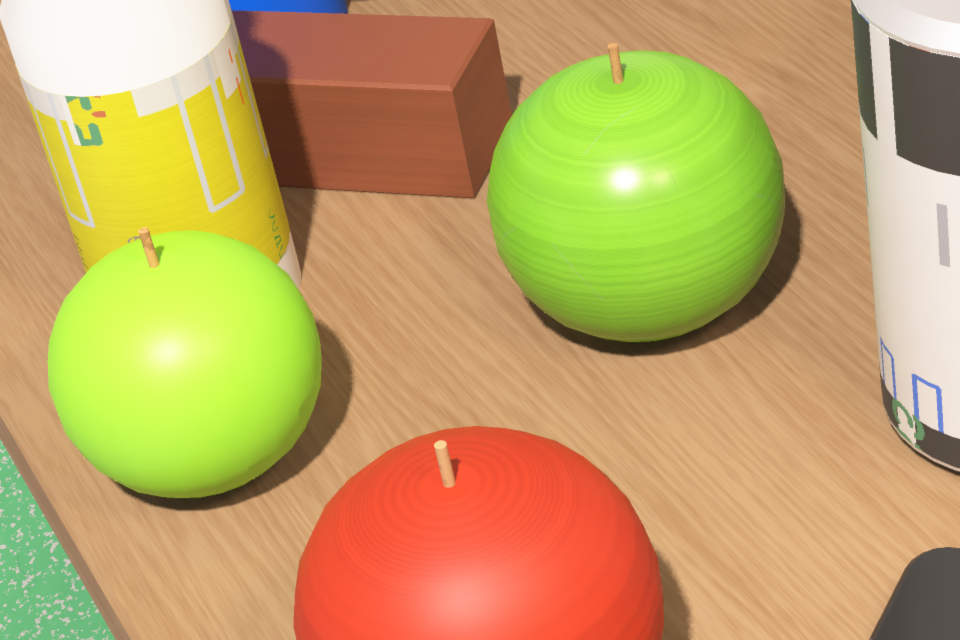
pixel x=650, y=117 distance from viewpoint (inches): 21.8
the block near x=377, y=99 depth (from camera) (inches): 25.3
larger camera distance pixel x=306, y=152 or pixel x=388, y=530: pixel x=306, y=152
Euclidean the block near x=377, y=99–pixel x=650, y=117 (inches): 4.5
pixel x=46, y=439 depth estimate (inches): 23.7
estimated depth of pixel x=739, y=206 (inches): 21.9
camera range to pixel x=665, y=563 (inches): 20.9
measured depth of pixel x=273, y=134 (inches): 26.1
